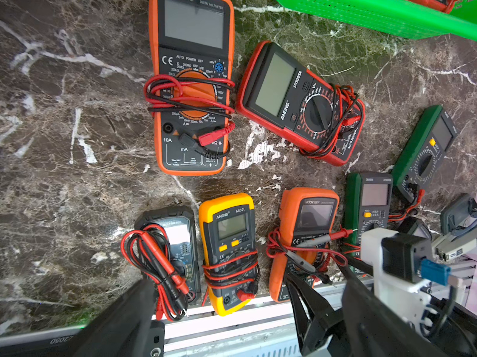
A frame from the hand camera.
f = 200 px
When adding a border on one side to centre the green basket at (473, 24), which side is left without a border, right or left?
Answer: Left
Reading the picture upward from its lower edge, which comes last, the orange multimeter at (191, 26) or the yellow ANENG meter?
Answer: The orange multimeter
